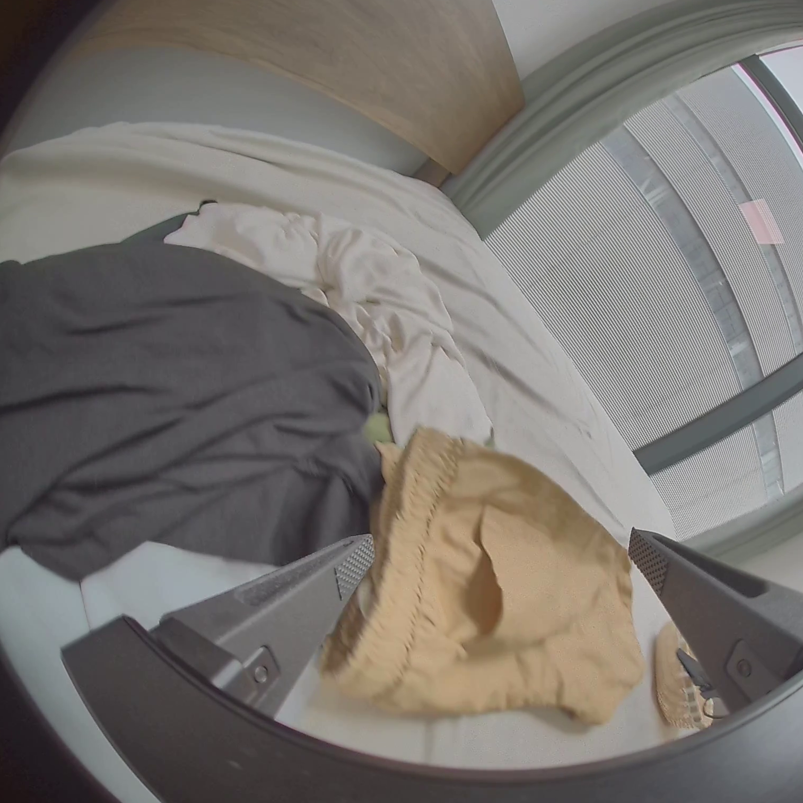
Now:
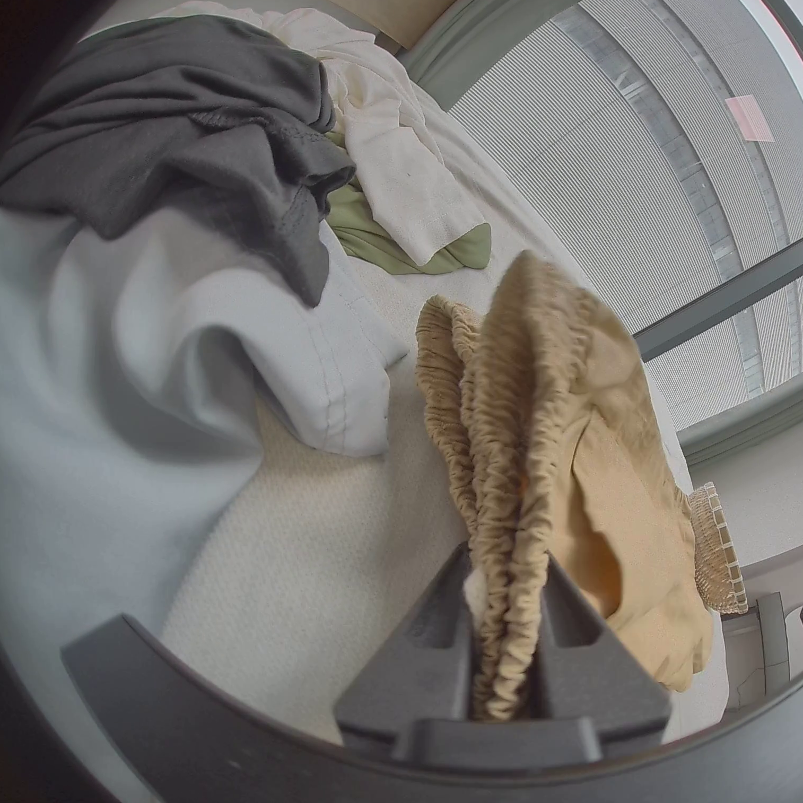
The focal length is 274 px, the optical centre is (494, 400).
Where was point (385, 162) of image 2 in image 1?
[416, 425]
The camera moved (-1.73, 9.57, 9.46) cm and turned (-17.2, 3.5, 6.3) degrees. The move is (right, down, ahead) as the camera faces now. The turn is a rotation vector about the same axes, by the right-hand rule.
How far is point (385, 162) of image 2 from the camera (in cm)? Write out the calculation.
Same point in image 1: (416, 425)
Lens distortion: too large to triangulate
Depth by eye: about 11.6 cm
